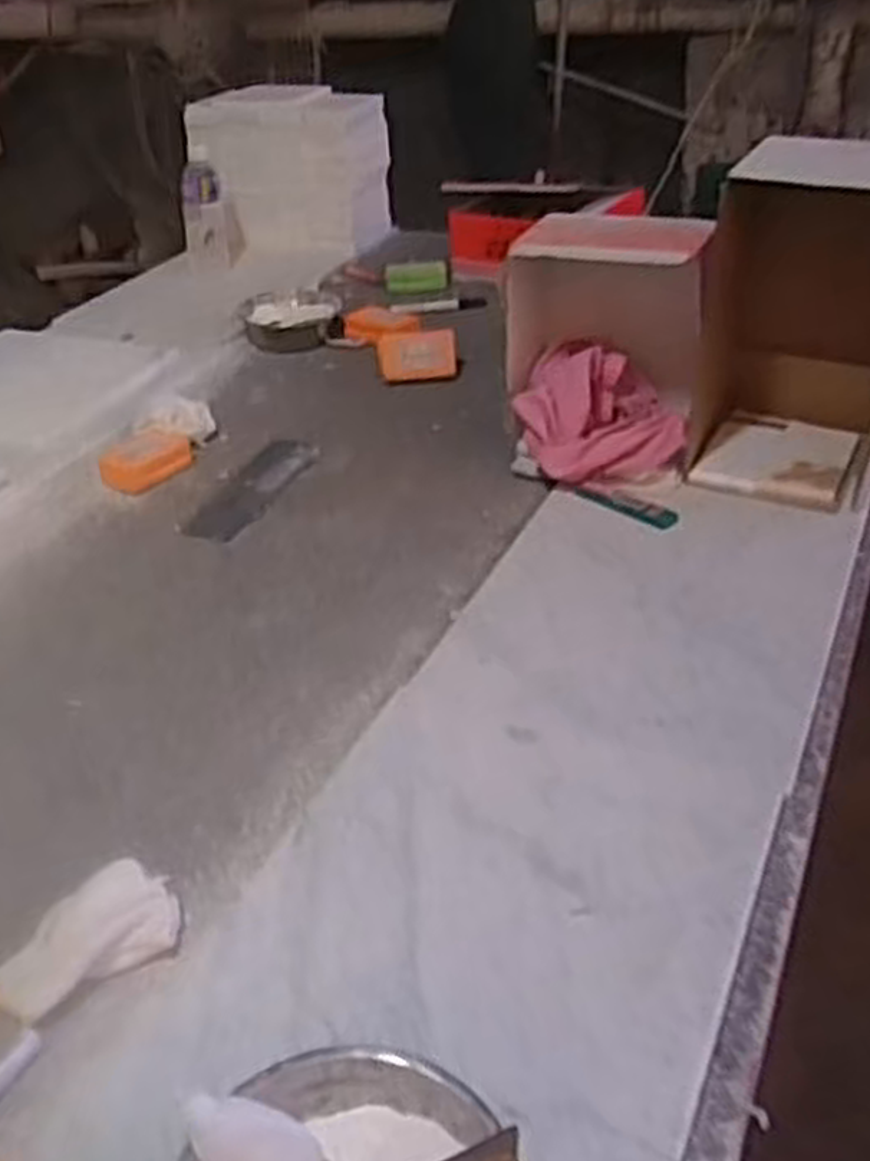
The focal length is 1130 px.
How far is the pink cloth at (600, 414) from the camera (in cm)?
119.7
